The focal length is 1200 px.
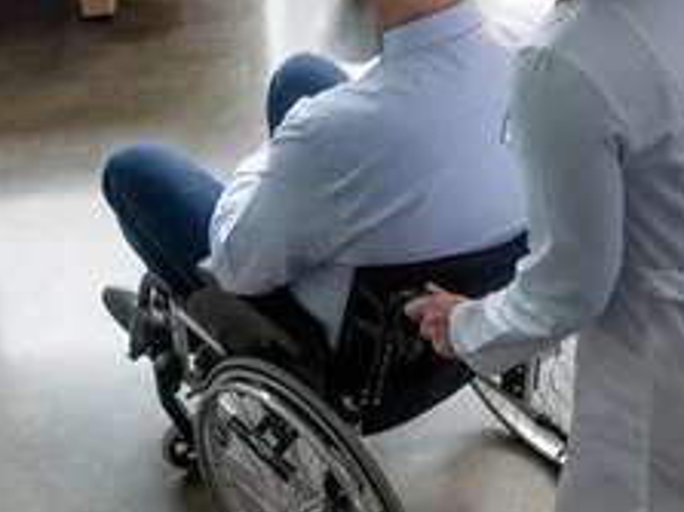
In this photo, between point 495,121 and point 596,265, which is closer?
point 596,265

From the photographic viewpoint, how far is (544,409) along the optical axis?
2.06m

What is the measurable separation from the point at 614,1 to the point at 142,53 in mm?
2464

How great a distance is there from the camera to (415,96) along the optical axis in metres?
1.35

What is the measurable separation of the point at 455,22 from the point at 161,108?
182 cm

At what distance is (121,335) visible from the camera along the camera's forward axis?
2409 mm

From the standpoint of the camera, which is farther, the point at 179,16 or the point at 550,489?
the point at 179,16

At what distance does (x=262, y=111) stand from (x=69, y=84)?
0.59 metres

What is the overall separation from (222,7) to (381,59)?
2.23 meters

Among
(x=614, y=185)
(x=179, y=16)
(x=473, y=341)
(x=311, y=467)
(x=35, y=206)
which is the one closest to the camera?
(x=614, y=185)

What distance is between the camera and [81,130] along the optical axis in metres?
3.02

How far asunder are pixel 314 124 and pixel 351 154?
0.18ft

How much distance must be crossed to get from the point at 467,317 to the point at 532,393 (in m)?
0.79

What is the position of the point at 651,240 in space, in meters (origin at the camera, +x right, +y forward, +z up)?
(0.28, 1.12, 0.01)

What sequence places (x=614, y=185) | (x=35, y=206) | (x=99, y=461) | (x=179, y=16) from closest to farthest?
(x=614, y=185)
(x=99, y=461)
(x=35, y=206)
(x=179, y=16)

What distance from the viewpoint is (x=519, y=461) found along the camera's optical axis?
2.08m

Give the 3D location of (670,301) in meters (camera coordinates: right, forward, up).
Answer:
(0.31, 1.16, -0.04)

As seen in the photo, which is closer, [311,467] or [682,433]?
[682,433]

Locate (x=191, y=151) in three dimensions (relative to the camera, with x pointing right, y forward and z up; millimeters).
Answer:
(-370, 2904, 257)

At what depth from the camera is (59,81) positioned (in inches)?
127

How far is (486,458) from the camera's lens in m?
2.09

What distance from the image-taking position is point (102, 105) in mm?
3111

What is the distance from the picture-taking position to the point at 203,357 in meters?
1.81
